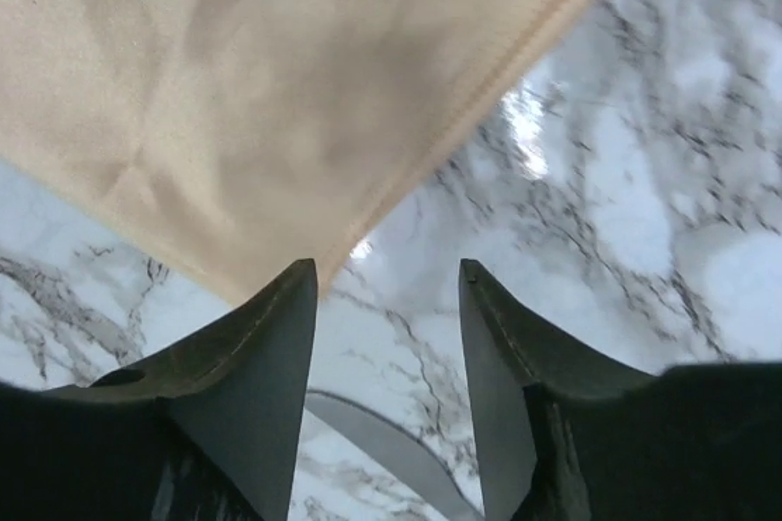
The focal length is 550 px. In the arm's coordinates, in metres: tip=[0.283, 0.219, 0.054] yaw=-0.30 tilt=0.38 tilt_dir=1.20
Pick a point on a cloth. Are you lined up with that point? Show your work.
Cloth: pixel (229, 52)
Spot straight below the gripper: (387, 194)
Error right in the image ≈ -0.046 m
Error up in the image ≈ 0.050 m
Image right, in the arm's axes = (cos(yaw), sin(yaw)) = (cos(-0.30), sin(-0.30)) = (0.955, -0.296)
Image up, in the arm's axes = (-sin(yaw), cos(yaw)) = (0.296, 0.955)
Move = error right · image right + error up · image up = -0.046 · (0.955, -0.296) + 0.050 · (0.296, 0.955) = (-0.029, 0.061) m
Goal = tip + move = (0.283, 0.219) + (-0.029, 0.061) = (0.254, 0.280) m
Length of the move = √((-0.029)² + 0.061²) = 0.068 m
Lined up (within 0.02 m)? 0.068 ≥ 0.02, so no
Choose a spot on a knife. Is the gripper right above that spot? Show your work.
Knife: pixel (392, 445)
Spot straight below the gripper: (387, 194)
Error right in the image ≈ -0.001 m
Error up in the image ≈ -0.131 m
Image right, in the arm's axes = (cos(yaw), sin(yaw)) = (cos(-0.30), sin(-0.30)) = (0.955, -0.296)
Image up, in the arm's axes = (-sin(yaw), cos(yaw)) = (0.296, 0.955)
Move = error right · image right + error up · image up = -0.001 · (0.955, -0.296) + (-0.131) · (0.296, 0.955) = (-0.040, -0.125) m
Goal = tip + move = (0.283, 0.219) + (-0.040, -0.125) = (0.243, 0.094) m
Length of the move = √((-0.040)² + (-0.125)²) = 0.131 m
Lined up (within 0.02 m)? 0.131 ≥ 0.02, so no
